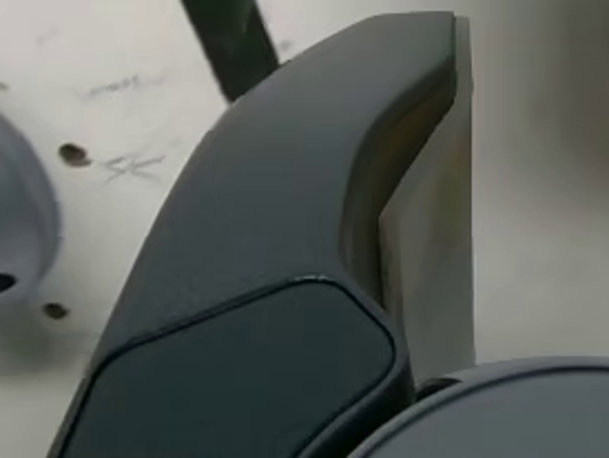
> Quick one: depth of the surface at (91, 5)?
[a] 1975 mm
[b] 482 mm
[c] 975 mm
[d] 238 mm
d
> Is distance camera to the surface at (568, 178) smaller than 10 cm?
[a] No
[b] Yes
a
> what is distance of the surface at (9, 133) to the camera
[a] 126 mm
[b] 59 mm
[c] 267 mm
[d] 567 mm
c
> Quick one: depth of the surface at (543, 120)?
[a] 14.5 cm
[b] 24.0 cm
b
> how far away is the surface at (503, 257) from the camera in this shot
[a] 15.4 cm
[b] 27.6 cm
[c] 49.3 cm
b
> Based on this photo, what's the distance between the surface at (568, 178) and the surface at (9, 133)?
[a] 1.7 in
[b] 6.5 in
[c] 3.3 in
b
